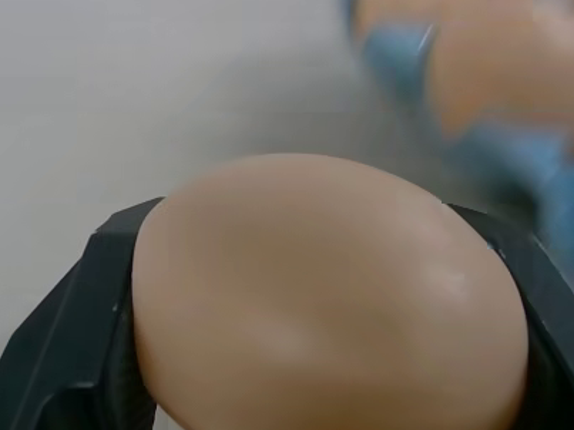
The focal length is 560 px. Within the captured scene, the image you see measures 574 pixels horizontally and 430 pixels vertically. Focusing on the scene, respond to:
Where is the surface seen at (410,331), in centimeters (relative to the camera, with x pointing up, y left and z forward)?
(-1.2, -1.3, 5.9)

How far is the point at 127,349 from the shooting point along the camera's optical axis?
0.063 metres

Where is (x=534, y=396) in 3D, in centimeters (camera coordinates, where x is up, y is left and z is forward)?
(-2.0, -2.7, 6.3)

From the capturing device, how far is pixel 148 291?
65mm

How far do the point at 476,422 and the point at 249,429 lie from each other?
0.023 meters

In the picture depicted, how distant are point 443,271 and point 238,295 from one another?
2.3cm

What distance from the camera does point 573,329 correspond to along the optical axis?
64 mm

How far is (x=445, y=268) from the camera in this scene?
6.4cm

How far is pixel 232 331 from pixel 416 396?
0.065ft

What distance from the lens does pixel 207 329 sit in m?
0.061

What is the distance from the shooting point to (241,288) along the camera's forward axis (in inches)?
2.43

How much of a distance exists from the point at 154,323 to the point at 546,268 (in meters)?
0.049

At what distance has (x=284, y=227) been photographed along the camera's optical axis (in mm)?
65

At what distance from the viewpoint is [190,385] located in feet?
0.201

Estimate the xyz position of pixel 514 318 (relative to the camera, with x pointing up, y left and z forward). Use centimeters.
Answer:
(-1.2, -2.6, 6.5)

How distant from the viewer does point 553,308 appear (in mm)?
67
